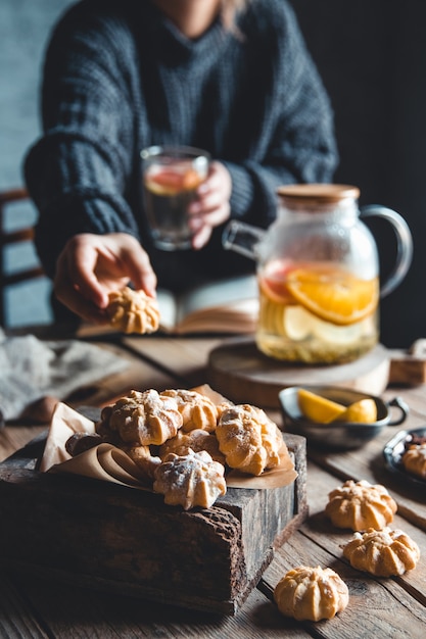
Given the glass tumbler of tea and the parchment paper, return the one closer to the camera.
The parchment paper

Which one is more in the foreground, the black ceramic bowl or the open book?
The black ceramic bowl

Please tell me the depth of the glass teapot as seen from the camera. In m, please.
1.25 m

